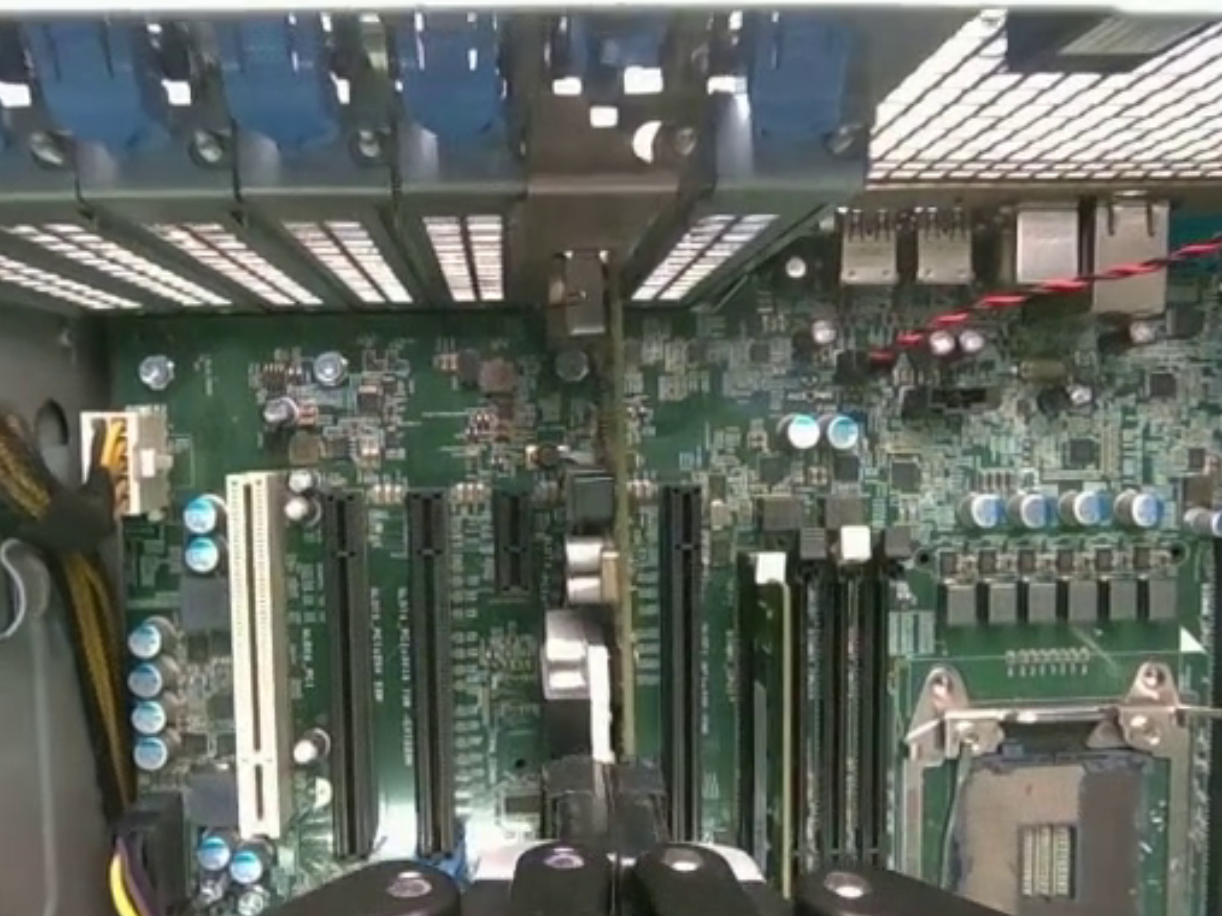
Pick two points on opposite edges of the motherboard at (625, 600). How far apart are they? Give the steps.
True size ≈ 27.4 cm
Edge pixels: (128, 595), (1210, 607)
Size in pixels = √((1210 - 128)² + (607 - 595)²) = 1082 px
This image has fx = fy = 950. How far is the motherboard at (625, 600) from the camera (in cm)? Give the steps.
Distance = focal length · true size / size in pixels = 950 · 27.4 / 1082 = 24.1 cm
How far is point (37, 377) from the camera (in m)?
0.205
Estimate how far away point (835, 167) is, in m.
0.124
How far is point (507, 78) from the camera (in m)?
0.117
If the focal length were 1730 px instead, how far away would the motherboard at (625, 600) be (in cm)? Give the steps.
Distance = focal length · true size / size in pixels = 1730 · 27.4 / 1082 = 43.8 cm
